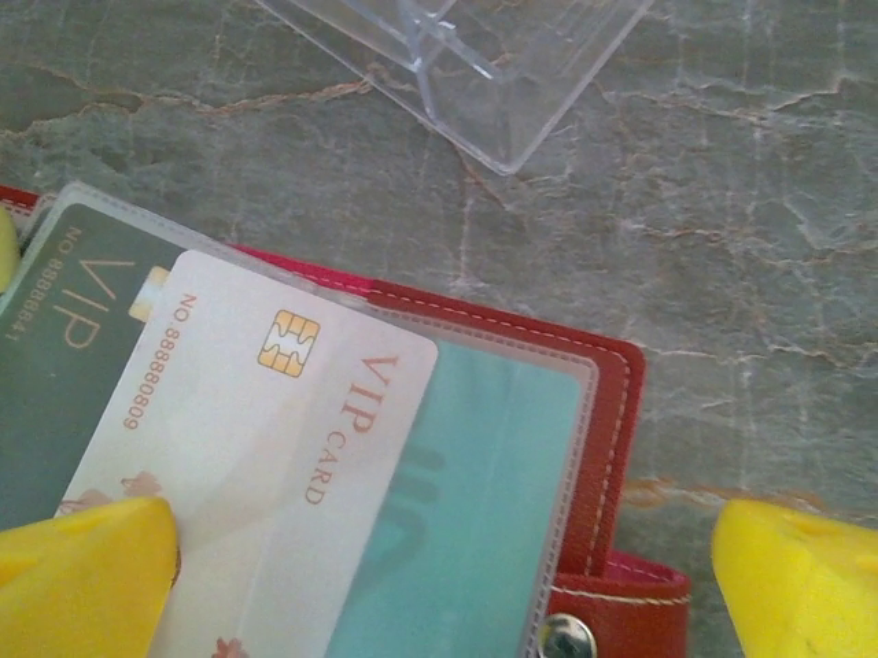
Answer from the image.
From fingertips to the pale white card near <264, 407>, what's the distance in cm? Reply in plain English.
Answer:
The gap from the gripper tips to the pale white card near <264, 407> is around 3.9 centimetres.
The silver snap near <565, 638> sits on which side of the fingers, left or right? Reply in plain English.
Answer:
Compared with the jaws, the silver snap near <565, 638> is off to the right.
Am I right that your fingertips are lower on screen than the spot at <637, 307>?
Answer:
Yes.
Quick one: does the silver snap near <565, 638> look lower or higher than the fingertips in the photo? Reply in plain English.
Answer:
In the photo, the silver snap near <565, 638> appears lower than the fingertips.
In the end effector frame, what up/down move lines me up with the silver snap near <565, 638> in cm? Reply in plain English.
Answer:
Aligning the fingers with the silver snap near <565, 638>, as seen in the wrist camera, takes a vertical move of 1.8 centimetres down.
